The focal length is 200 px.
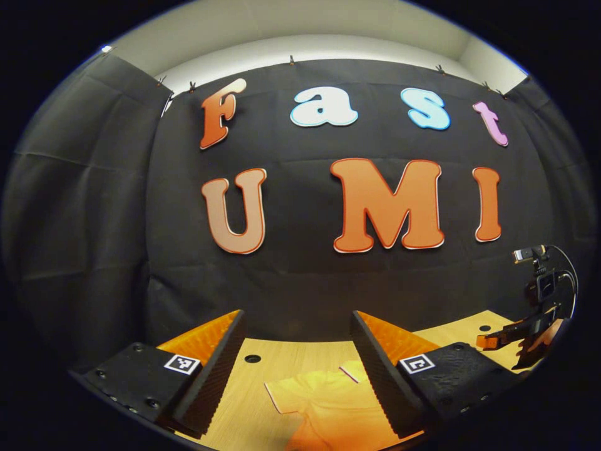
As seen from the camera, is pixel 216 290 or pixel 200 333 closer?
pixel 200 333

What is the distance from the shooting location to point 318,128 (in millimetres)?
585

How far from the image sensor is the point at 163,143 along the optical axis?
66.7 cm

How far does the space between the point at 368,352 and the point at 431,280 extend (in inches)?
22.74

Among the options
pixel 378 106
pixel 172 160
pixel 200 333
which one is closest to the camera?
pixel 200 333

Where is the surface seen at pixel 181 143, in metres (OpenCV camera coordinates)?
(-0.494, -0.391, 0.662)

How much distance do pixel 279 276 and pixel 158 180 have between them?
649 mm

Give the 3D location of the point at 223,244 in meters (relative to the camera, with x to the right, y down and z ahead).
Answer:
(-0.262, 0.072, 0.639)

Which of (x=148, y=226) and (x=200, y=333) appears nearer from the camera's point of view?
(x=200, y=333)

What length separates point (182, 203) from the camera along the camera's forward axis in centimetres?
64.6

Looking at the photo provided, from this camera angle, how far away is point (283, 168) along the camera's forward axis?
0.61m

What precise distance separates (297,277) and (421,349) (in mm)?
555

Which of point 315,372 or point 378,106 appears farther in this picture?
point 378,106

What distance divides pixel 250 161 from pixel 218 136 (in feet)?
0.66

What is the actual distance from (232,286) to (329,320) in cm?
35.8

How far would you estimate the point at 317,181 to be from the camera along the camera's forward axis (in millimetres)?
593

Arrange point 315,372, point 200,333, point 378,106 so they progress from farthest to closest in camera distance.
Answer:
point 378,106, point 315,372, point 200,333

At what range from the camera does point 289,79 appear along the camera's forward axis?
598mm

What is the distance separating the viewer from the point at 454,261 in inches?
19.56

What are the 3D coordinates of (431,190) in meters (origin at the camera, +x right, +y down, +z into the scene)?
(0.407, -0.127, 0.517)

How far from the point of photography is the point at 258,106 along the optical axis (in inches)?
24.19

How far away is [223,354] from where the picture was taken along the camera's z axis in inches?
3.27

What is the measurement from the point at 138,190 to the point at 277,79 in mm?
755
